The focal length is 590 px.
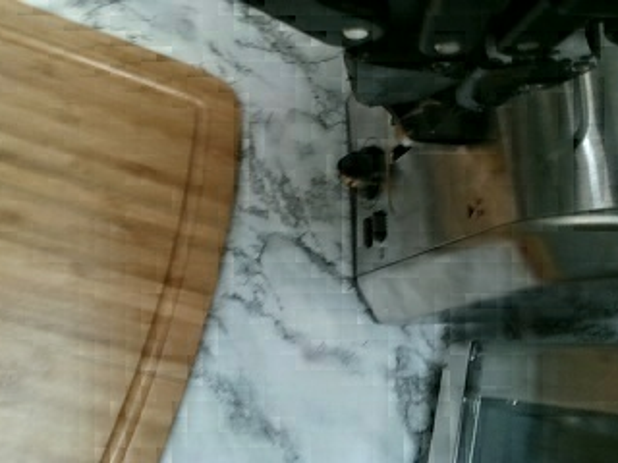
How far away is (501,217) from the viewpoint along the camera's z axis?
21.6cm

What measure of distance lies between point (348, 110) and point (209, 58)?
91 mm

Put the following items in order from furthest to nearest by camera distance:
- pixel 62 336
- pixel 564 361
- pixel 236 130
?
pixel 236 130, pixel 62 336, pixel 564 361

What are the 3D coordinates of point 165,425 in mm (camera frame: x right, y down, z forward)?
(-71, 96, 296)

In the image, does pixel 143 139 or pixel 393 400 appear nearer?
pixel 143 139

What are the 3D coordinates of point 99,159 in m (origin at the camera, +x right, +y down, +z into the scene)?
(-0.110, -0.038, 0.313)

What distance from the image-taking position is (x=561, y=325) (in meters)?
0.402

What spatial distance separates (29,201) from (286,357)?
15.9cm

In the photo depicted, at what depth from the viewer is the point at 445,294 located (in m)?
0.261

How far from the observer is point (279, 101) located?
37.1cm

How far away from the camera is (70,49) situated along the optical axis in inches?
12.60

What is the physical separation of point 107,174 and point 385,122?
148 mm

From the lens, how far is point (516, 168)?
0.214 m

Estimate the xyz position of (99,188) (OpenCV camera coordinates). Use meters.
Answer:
(-0.109, -0.023, 0.310)

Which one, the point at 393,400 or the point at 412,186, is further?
the point at 393,400

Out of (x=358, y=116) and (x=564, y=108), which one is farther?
(x=358, y=116)

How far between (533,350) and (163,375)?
18.0cm

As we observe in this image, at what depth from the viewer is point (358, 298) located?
359 millimetres

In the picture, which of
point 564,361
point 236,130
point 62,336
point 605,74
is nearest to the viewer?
point 605,74

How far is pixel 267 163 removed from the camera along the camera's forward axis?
1.180 feet

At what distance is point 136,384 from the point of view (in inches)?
11.68

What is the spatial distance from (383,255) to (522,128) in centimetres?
10.6

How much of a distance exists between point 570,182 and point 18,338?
25.1 centimetres
